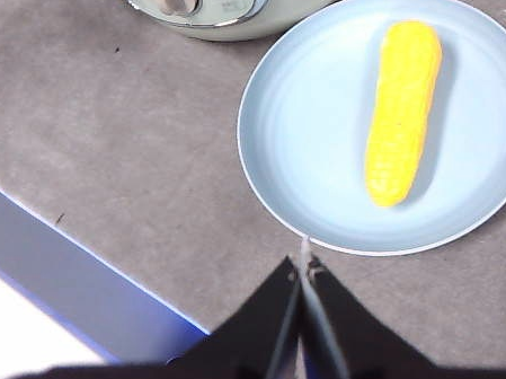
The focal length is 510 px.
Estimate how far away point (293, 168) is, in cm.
35.6
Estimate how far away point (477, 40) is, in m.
0.35
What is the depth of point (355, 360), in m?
0.08
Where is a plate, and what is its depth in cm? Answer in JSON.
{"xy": [304, 125], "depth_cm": 36.9}
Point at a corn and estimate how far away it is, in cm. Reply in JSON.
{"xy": [402, 113], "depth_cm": 32.2}
